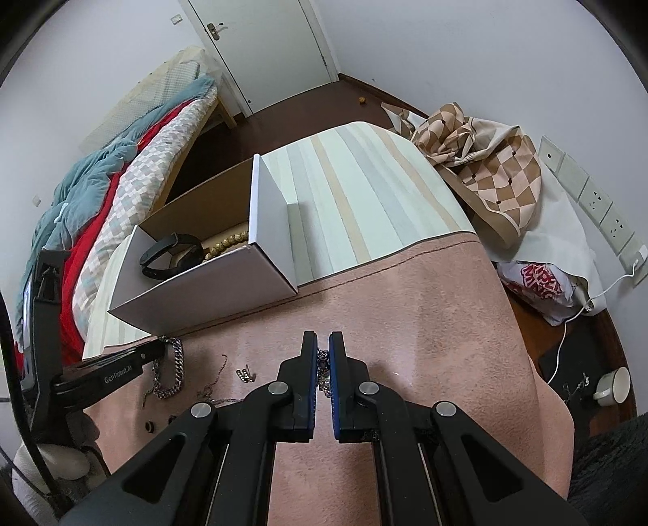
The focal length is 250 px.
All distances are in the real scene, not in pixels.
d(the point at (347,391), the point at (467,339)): 11.2 centimeters
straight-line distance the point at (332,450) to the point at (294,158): 32.8 centimeters
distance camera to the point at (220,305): 19.1 centimeters
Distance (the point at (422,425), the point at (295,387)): 4.2 centimeters
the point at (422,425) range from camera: 5.8 centimeters
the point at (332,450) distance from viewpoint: 13.1 centimeters
